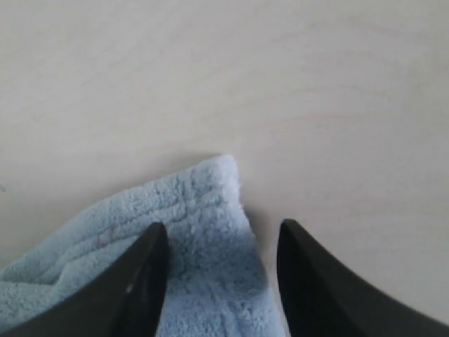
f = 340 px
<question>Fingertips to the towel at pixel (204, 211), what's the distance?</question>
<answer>0.5 in</answer>
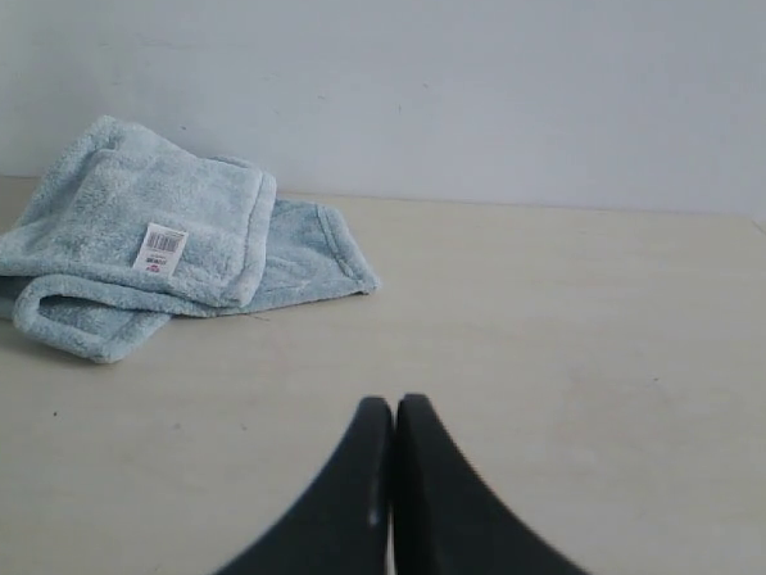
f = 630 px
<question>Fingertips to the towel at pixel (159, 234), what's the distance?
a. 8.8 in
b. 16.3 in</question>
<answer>b</answer>
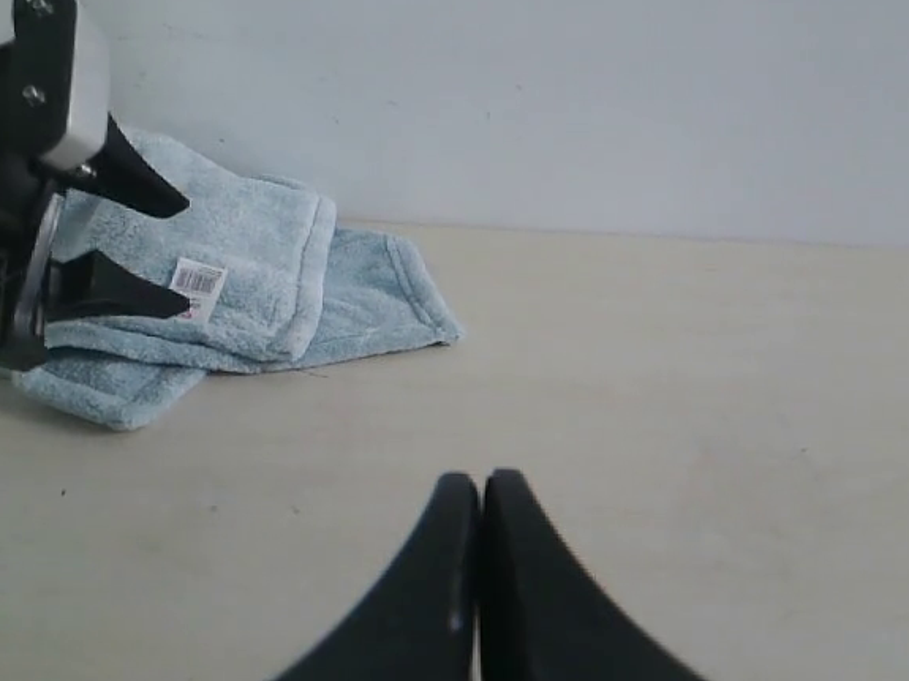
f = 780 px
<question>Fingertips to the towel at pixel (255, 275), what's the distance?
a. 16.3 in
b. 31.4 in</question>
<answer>a</answer>
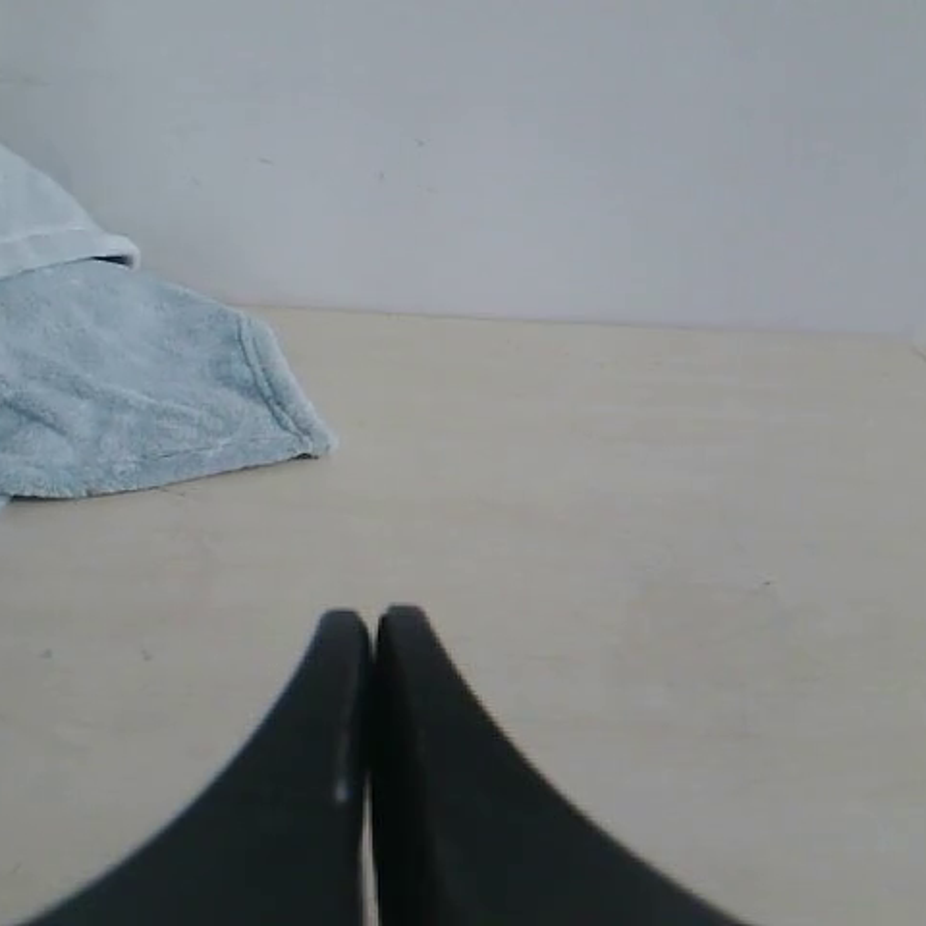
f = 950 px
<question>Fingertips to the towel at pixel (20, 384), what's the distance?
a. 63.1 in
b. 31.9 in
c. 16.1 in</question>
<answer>c</answer>
